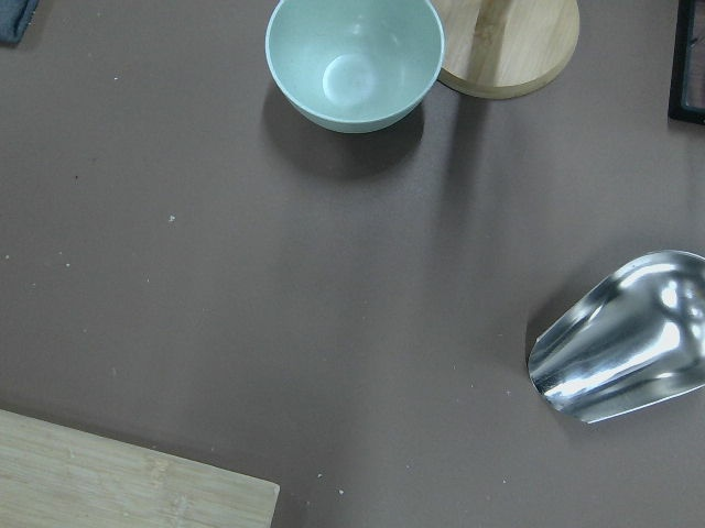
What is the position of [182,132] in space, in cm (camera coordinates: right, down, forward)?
(-14.3, -10.9, 42.5)

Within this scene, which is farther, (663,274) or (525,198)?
(525,198)

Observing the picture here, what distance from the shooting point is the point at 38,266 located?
403 millimetres

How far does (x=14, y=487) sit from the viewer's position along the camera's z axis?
0.36 meters

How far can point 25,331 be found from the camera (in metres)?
0.39

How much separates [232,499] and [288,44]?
34.0 cm

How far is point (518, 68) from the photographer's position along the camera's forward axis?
42.3 centimetres

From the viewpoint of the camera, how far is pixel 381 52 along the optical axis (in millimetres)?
423

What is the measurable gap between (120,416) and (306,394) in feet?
0.46

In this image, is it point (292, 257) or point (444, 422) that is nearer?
point (444, 422)

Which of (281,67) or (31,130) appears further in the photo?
(31,130)

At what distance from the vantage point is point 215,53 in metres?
0.44

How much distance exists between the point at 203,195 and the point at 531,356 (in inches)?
11.16

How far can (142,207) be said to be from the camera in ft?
1.35

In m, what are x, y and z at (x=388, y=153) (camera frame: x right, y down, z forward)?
(0.028, -0.090, 0.420)

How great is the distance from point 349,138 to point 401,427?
23.3 cm

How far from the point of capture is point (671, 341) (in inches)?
14.22

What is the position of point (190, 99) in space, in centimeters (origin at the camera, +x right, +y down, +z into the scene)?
(-13.9, -13.8, 43.2)

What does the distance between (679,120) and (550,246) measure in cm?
15.9

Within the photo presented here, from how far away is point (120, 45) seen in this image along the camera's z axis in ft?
1.46

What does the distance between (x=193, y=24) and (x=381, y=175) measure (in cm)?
21.7
